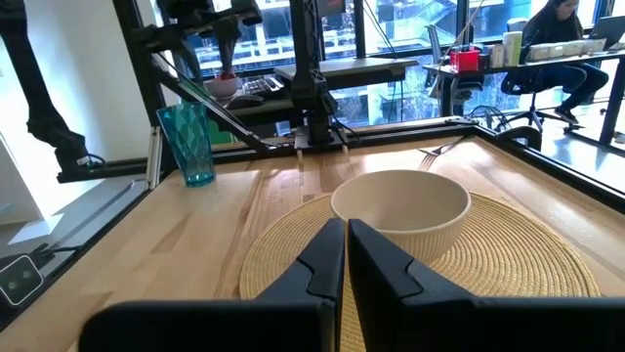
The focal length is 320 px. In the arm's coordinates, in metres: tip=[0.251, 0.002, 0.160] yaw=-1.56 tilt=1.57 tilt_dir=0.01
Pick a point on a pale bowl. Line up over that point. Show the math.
Pale bowl: at (400, 211)
Spot straight below the gripper: below the picture
Gap right in the picture ~ 0.074 m
Gap up in the picture ~ 0.260 m
Picture right, in the arm's axes = (cos(yaw), sin(yaw)) = (cos(-1.56), sin(-1.56)) = (0.011, -1.000)
Picture up, in the arm's axes = (-sin(yaw), cos(yaw)) = (1.000, 0.011)
Move = gap right * picture right + gap up * picture up = 0.074 * (0.011, -1.000) + 0.260 * (1.000, 0.011) = (0.261, -0.071) m
Target = tip + move = (0.251, 0.002) + (0.261, -0.071) = (0.512, -0.069) m
Length of the move = sqrt(0.261**2 + (-0.071)**2) = 0.270 m
Lined up before the move (within 0.02 m)? 0.270 >= 0.02, so no
